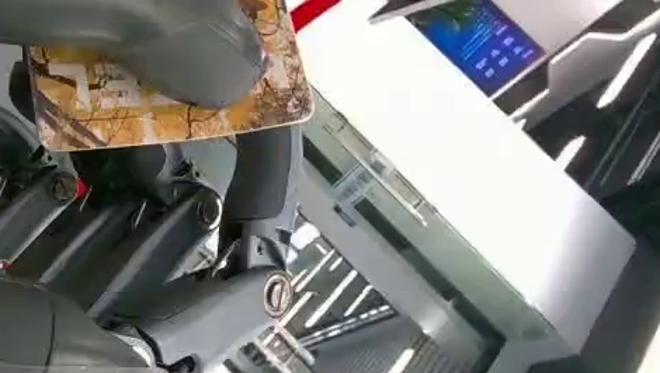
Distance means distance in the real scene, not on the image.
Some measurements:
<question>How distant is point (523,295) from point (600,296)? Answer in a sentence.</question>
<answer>A string stretched from point (600,296) to point (523,295) would measure 0.68 m.</answer>
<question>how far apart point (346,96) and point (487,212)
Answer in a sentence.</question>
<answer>A straight line from point (346,96) to point (487,212) would be 1.18 m long.</answer>
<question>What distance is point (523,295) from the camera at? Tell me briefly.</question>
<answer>The distance between the lens and point (523,295) is 3.94 m.</answer>
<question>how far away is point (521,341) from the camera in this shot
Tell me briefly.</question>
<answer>From the lens, point (521,341) is about 4.27 m away.</answer>
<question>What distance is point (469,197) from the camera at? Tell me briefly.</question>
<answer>Measured from the camera, point (469,197) is 4.04 m away.</answer>
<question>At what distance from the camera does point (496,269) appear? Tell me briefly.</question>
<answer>Point (496,269) sits 3.92 m from the camera.</answer>
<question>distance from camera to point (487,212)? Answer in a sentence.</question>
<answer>The distance between the camera and point (487,212) comes out to 4.06 m.</answer>
